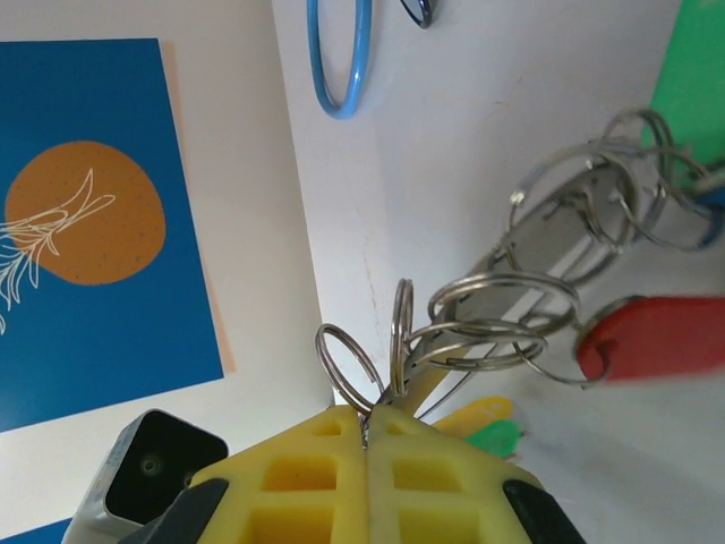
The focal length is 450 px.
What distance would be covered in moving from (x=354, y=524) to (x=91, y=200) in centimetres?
55.0

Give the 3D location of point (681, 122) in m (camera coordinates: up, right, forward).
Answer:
(0.036, 0.077, 0.106)

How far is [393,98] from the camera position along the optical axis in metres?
0.249

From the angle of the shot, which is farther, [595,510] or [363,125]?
[363,125]

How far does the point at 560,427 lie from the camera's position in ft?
0.549

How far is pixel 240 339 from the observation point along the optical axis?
56.5cm

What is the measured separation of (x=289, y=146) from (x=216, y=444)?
43.2cm

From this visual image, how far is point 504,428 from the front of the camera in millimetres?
193

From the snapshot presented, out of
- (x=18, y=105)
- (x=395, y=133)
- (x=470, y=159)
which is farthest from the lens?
(x=18, y=105)

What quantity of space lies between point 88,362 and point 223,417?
6.75 inches

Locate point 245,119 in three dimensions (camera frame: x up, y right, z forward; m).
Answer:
(0.186, -0.140, 0.541)

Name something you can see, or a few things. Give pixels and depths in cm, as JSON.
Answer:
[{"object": "blue stethoscope", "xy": [361, 48], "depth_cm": 24.9}, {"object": "red-headed key", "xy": [651, 339], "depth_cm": 11.1}]

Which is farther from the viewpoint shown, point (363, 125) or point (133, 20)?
point (133, 20)

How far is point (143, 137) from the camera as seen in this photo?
20.05 inches

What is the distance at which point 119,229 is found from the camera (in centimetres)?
51.1

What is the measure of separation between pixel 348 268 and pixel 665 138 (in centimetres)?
30.2

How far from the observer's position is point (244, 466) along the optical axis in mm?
67

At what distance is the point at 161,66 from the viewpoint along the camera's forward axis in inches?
20.01
